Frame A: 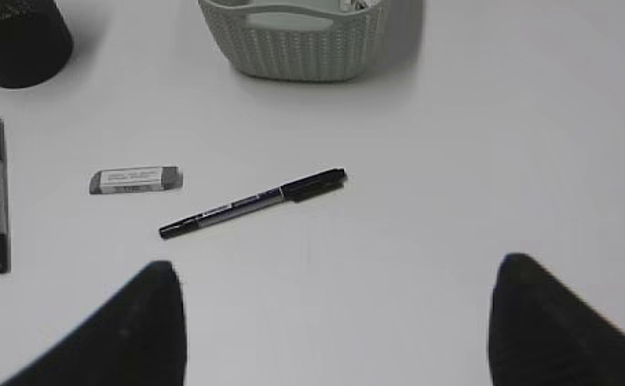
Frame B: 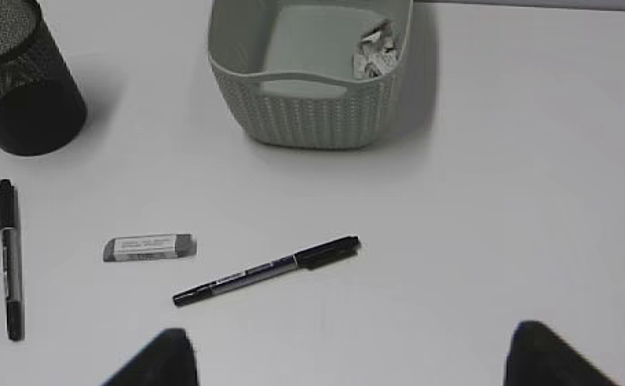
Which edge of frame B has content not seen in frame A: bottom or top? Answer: top
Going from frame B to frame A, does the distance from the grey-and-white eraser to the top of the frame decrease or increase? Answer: decrease
